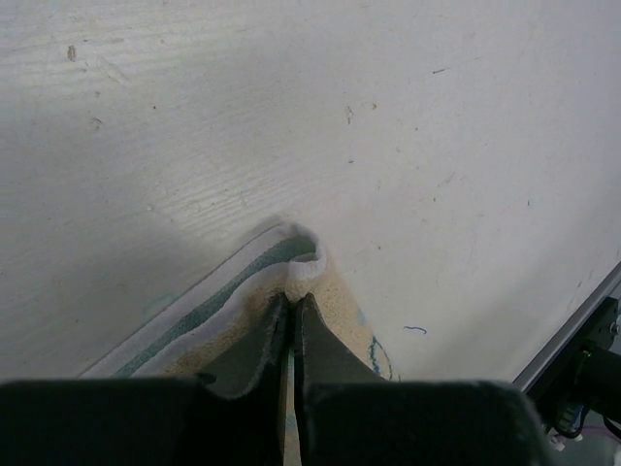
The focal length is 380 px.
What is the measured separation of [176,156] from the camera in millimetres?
125

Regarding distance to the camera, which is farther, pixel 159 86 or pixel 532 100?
pixel 532 100

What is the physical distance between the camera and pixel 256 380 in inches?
2.76

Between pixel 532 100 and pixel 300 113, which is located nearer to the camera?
pixel 300 113

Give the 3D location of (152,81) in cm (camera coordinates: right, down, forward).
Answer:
(-5.1, -4.8, 11.6)

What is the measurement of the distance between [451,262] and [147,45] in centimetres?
19.7

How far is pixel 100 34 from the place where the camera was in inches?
4.16

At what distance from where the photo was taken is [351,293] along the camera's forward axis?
0.19m

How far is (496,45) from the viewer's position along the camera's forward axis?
0.700 ft

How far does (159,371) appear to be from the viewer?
0.14m

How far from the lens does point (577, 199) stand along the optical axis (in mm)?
330

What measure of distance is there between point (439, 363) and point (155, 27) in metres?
0.24

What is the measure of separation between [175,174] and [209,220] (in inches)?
0.80

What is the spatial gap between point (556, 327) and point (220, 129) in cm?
38.1

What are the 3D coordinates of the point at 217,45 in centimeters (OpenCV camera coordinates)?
(-3.3, -6.3, 12.5)

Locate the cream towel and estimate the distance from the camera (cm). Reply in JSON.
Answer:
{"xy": [330, 300], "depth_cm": 17.3}

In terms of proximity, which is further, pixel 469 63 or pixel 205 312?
pixel 469 63

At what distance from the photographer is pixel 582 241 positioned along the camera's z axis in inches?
14.19
